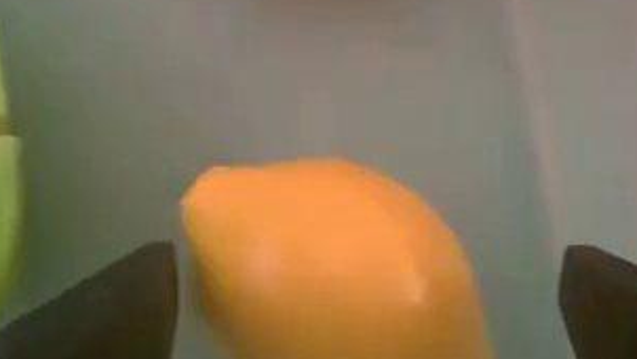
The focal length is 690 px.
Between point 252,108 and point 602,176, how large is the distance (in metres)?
0.078

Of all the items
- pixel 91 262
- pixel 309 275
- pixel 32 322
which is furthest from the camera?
pixel 91 262

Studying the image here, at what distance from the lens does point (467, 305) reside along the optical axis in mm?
109

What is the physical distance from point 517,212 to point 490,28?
41mm

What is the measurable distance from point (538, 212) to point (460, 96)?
30 mm

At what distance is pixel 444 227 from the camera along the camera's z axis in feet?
0.368

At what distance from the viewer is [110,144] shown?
0.142 metres

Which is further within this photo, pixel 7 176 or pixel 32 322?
pixel 7 176

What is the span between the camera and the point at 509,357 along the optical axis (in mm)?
146

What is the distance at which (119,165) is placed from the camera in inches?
5.56

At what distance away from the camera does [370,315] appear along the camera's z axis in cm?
10.3

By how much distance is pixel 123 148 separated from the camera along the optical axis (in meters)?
0.142

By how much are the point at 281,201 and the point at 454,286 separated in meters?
0.030

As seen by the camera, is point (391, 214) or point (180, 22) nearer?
point (391, 214)

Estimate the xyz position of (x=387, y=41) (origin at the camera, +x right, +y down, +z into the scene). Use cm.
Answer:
(1.5, -3.0, 15.0)

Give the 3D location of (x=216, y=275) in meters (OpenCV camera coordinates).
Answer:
(-0.017, 0.015, 0.110)

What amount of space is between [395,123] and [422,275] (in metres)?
0.052

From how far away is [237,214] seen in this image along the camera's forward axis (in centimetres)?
11.0

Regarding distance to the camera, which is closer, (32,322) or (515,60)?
(32,322)

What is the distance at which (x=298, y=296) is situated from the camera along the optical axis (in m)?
0.104

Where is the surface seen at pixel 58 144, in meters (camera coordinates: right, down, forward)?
(-0.054, -0.007, 0.140)

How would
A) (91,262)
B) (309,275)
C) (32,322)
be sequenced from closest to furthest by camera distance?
(32,322) < (309,275) < (91,262)
